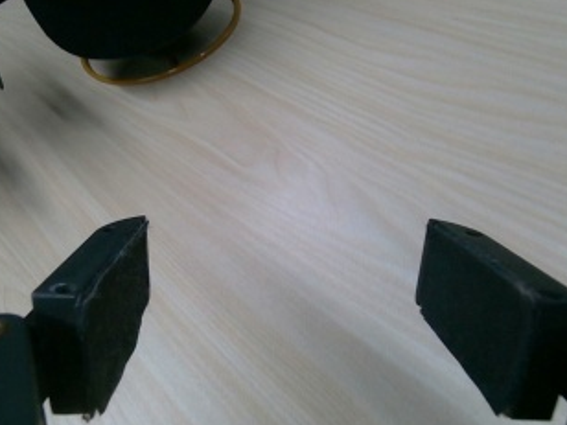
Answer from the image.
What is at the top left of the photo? It is a dark, rounded object with a thin golden-brown curved rim or ring beside it, only partly in view.
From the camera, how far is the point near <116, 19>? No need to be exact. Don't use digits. two hundred seventy-two millimetres
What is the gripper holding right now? Nothing; its jaws are open and empty.
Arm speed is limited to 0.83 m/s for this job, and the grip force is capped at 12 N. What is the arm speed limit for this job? 0.83 m/s
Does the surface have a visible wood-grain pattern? Yes, it does.
